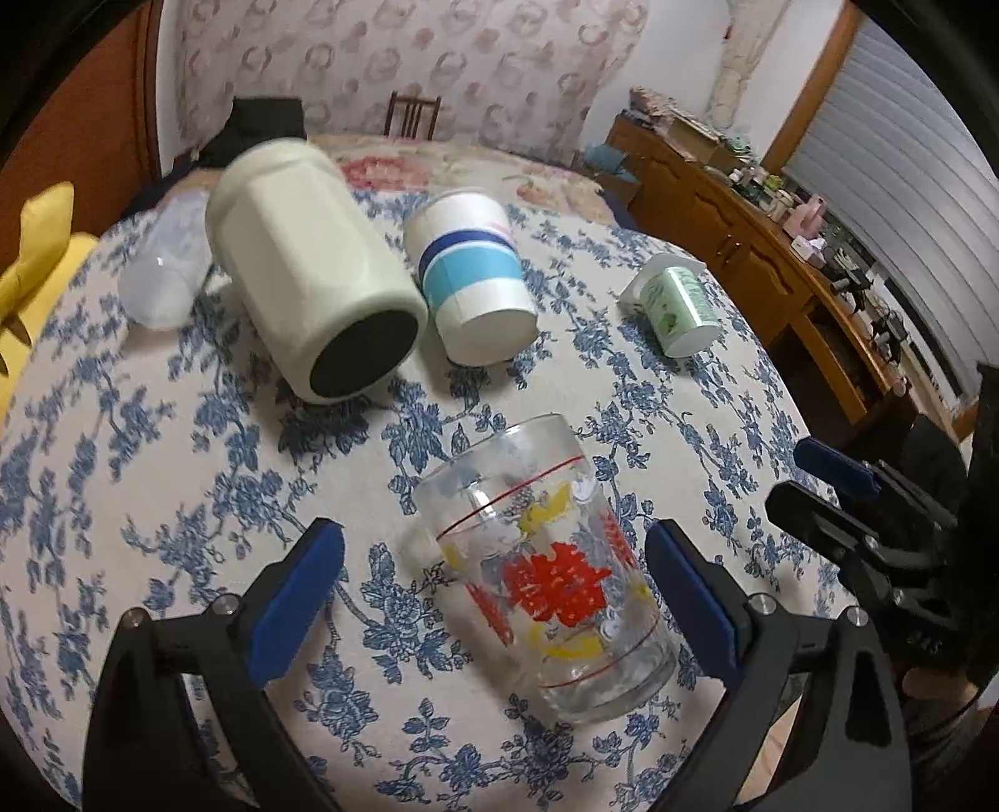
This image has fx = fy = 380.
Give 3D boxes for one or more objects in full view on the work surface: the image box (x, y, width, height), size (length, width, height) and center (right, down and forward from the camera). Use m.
clear floral drinking glass: [414, 414, 262, 308], [0.103, 0.049, 0.064], [0.016, 0.066, 0.122] m

